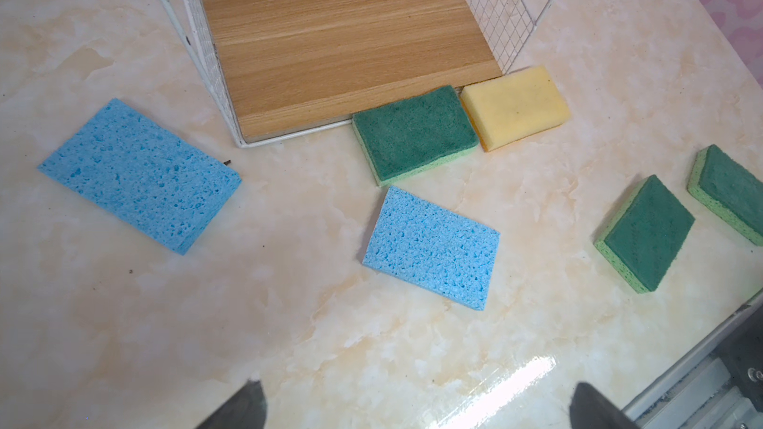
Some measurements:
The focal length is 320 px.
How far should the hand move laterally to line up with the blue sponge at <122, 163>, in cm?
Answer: Left: 23.8 cm
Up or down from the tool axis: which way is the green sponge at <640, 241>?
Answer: Down
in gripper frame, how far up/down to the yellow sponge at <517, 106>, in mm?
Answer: Up: 32 mm
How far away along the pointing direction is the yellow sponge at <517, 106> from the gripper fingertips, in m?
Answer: 0.310 m
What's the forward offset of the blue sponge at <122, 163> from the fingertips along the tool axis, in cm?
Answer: 18.6 cm
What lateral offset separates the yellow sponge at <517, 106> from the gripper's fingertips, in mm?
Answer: Right: 112 mm
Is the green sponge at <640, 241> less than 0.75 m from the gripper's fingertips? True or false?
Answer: True
